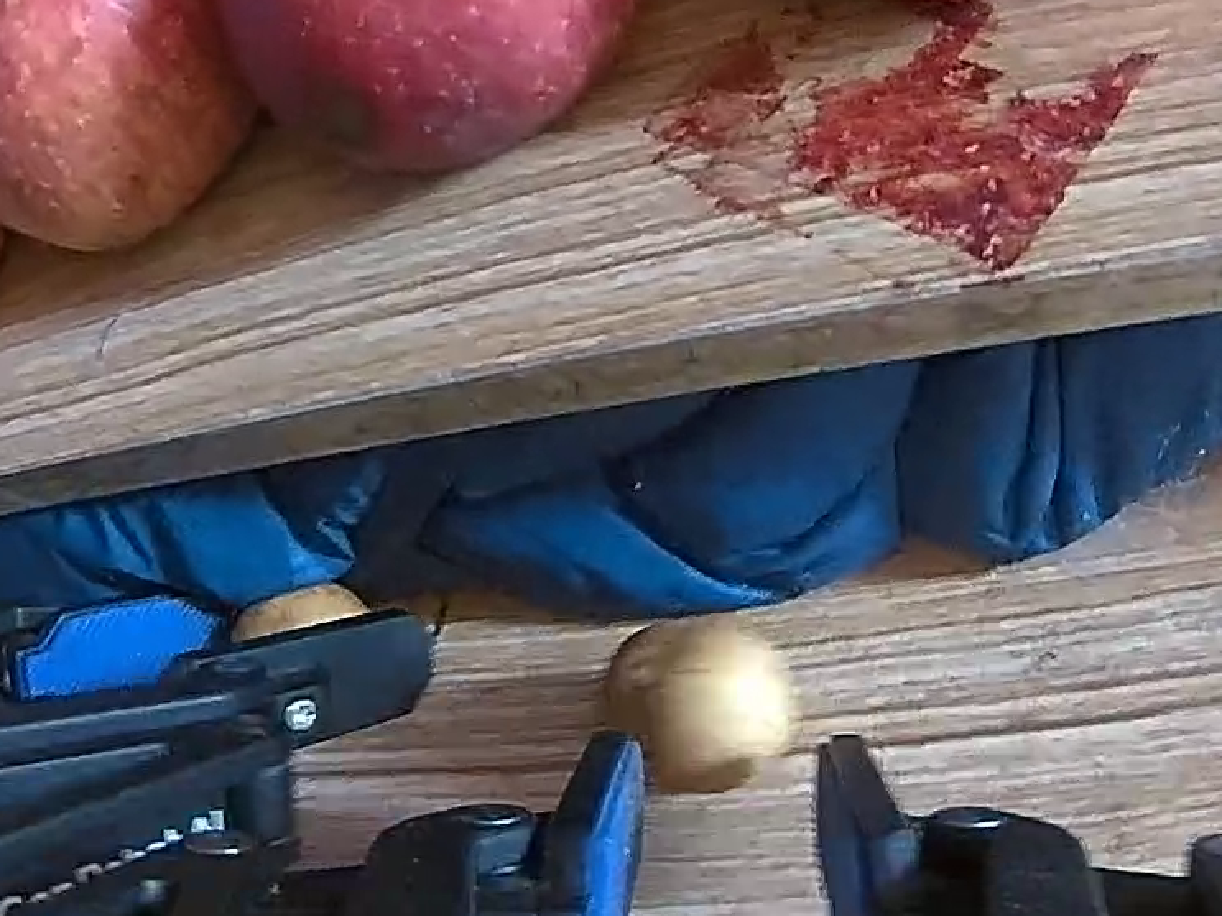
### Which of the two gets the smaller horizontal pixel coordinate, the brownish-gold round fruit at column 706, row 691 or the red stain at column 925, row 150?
the brownish-gold round fruit

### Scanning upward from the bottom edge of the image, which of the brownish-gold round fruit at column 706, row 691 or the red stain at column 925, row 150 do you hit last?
the red stain

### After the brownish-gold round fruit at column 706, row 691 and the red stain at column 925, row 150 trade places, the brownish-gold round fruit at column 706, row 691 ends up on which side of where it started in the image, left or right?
right

